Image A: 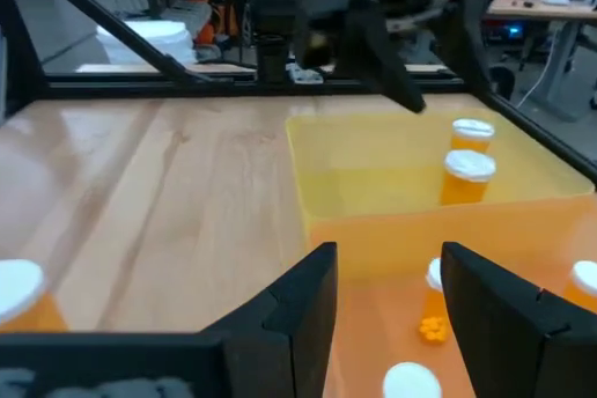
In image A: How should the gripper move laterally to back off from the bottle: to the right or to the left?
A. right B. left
B. left
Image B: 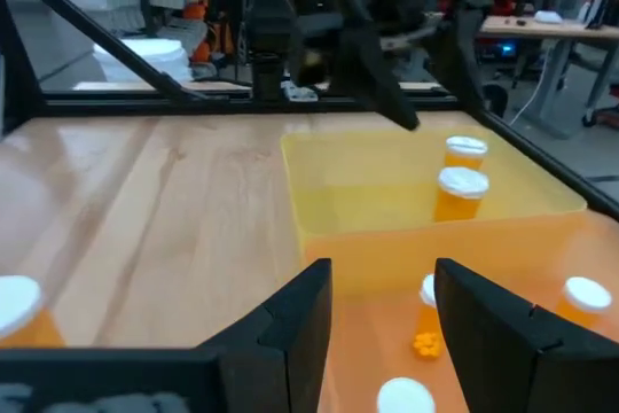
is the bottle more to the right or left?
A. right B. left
A. right
